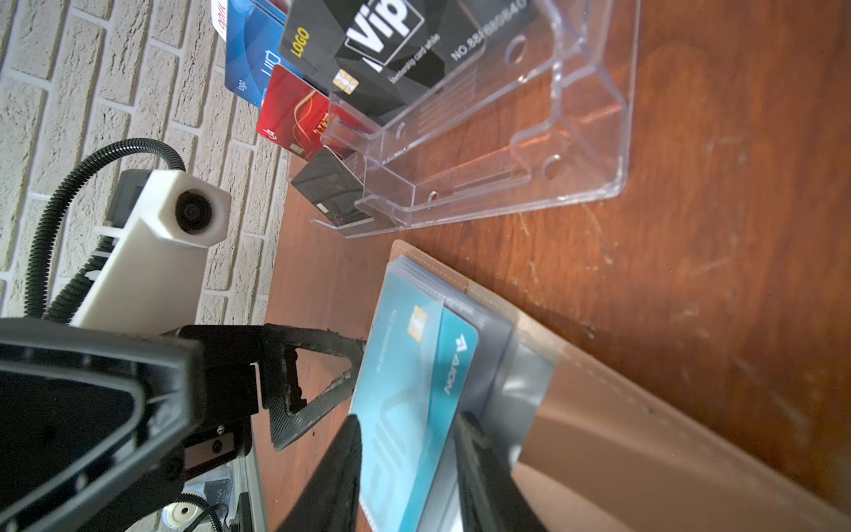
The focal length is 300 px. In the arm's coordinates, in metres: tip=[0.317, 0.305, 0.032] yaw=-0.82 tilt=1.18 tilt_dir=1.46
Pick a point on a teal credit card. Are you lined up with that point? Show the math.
Teal credit card: pixel (421, 346)
Where the gripper would land, going straight down: (429, 425)
Gap right in the picture ≈ -0.002 m
Gap up in the picture ≈ 0.024 m
Picture right, in the arm's axes = (cos(yaw), sin(yaw)) = (cos(-0.82), sin(-0.82)) = (0.682, -0.731)
Picture up, in the arm's axes = (-sin(yaw), cos(yaw)) = (0.731, 0.682)
Move = gap right · picture right + gap up · picture up = -0.002 · (0.682, -0.731) + 0.024 · (0.731, 0.682) = (0.016, 0.018) m
New position = tip + move = (0.317, 0.305) + (0.016, 0.018) = (0.333, 0.323) m
Distance to move = √(0.016² + 0.018²) = 0.024 m
Lined up (within 0.02 m)? 0.024 ≥ 0.02, so no
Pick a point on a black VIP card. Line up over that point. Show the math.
Black VIP card: pixel (326, 181)
Where the gripper would land, going straight down: (429, 425)
Gap right in the picture ≈ -0.072 m
Gap up in the picture ≈ 0.118 m
Picture right, in the arm's axes = (cos(yaw), sin(yaw)) = (cos(-0.82), sin(-0.82)) = (0.682, -0.731)
Picture up, in the arm's axes = (-sin(yaw), cos(yaw)) = (0.731, 0.682)
Move = gap right · picture right + gap up · picture up = -0.072 · (0.682, -0.731) + 0.118 · (0.731, 0.682) = (0.037, 0.133) m
New position = tip + move = (0.317, 0.305) + (0.037, 0.133) = (0.354, 0.438) m
Distance to move = √(0.037² + 0.133²) = 0.138 m
Lined up to begin with (within 0.02 m)? 0.138 ≥ 0.02, so no
